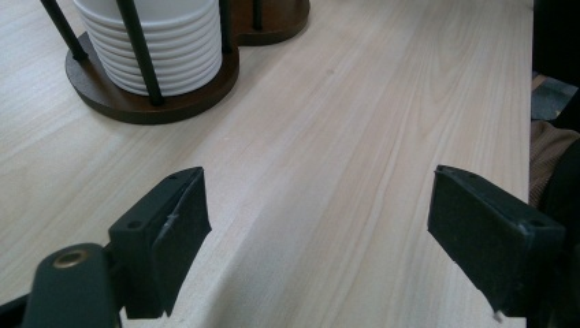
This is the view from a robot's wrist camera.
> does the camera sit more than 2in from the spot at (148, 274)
yes
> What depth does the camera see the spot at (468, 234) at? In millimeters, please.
77mm
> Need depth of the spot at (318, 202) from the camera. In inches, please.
6.3in
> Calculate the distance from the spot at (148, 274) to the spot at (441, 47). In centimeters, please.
29.1cm
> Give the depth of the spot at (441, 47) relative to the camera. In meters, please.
0.264m
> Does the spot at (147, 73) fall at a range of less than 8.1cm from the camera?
no
